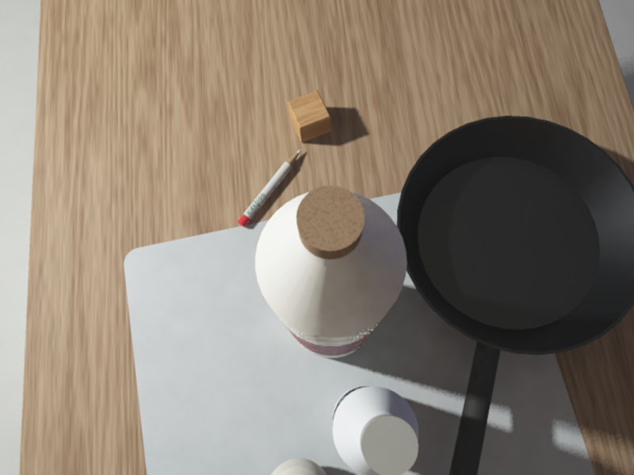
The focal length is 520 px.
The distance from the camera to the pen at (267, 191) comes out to 55 cm.
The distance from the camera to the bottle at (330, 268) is 25 cm.
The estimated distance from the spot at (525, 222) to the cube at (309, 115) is 25 cm.
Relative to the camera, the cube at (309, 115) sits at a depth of 55 cm.
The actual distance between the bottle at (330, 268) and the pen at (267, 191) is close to 32 cm.
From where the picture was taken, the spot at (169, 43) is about 62 cm away.
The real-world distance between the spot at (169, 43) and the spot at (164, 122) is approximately 11 cm.
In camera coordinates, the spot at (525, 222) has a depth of 54 cm.
